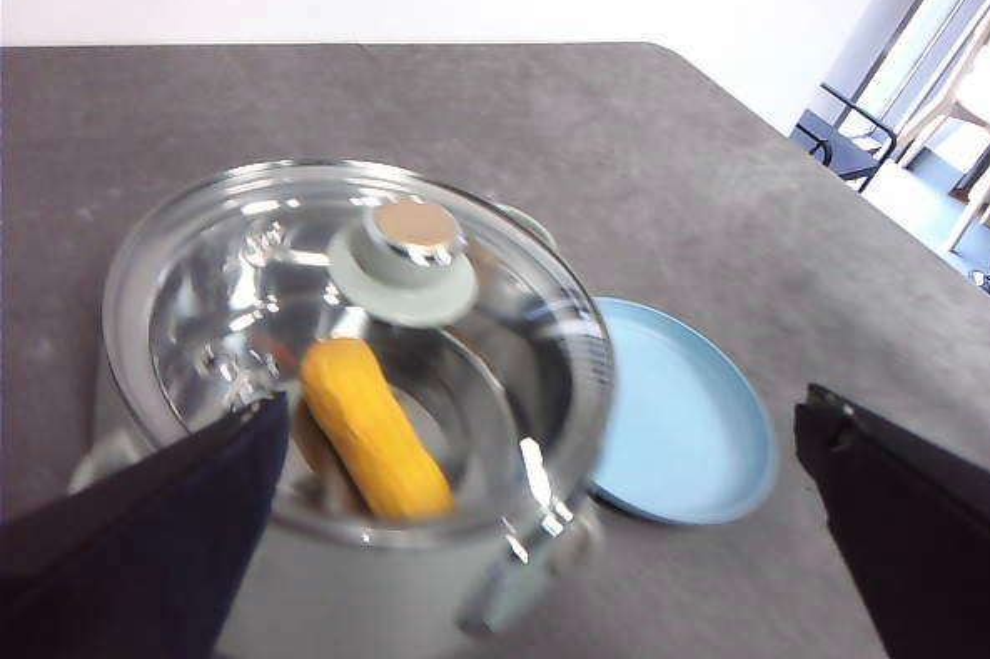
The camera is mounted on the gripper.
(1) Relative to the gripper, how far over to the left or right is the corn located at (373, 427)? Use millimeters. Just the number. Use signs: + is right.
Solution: -86
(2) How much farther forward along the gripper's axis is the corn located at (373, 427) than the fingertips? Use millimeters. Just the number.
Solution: 210
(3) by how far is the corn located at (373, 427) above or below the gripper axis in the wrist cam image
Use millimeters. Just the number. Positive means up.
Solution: -140
